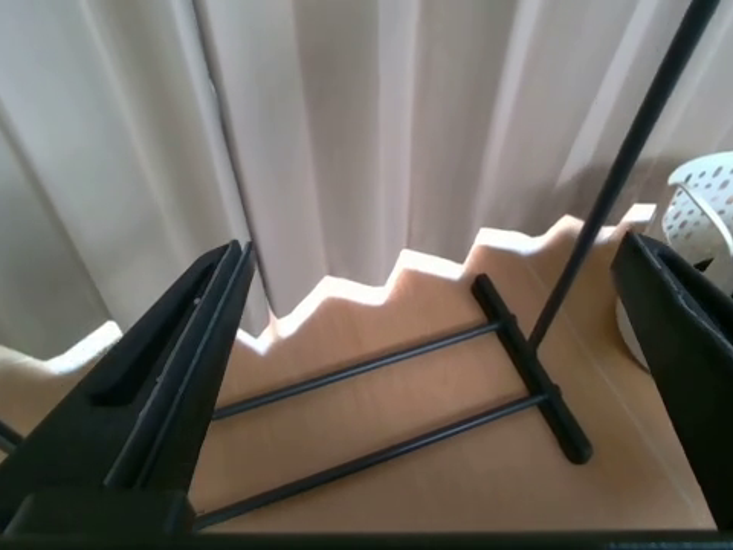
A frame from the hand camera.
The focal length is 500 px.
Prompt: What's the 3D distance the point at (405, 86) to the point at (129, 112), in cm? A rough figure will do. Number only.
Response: 38

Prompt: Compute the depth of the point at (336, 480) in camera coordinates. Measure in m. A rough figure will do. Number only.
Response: 0.81

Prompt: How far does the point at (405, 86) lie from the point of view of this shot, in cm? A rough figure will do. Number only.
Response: 74

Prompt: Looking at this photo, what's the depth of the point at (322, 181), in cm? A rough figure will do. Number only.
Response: 83

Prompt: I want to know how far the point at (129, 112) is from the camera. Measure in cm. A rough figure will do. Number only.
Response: 63

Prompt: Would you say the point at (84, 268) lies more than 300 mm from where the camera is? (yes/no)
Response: Yes.

